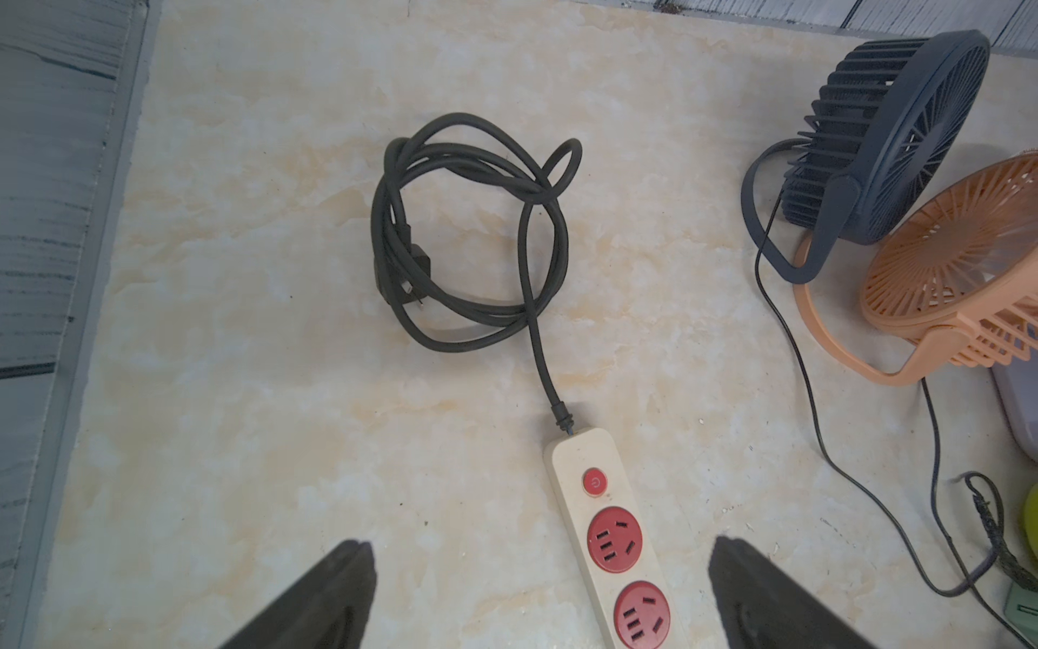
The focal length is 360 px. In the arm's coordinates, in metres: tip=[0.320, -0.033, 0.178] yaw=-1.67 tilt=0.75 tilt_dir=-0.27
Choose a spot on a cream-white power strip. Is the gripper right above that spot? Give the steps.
Cream-white power strip: at (621, 571)
Where the gripper would land: (493, 485)
Error right in the picture ≈ 0.079 m
Error up in the picture ≈ -0.045 m
Picture right, in the arm's axes = (cos(yaw), sin(yaw)) = (cos(-1.67), sin(-1.67)) = (-0.099, -0.995)
Picture up, in the arm's axes = (-sin(yaw), cos(yaw)) = (0.995, -0.099)
Move = error right · picture right + error up · picture up = 0.079 · (-0.099, -0.995) + (-0.045) · (0.995, -0.099) = (-0.053, -0.074) m
Goal = tip + move = (0.320, -0.033) + (-0.053, -0.074) = (0.267, -0.107) m
Distance to move = √((-0.053)² + (-0.074)²) = 0.091 m
Lined up (within 0.02 m)? 0.091 ≥ 0.02, so no
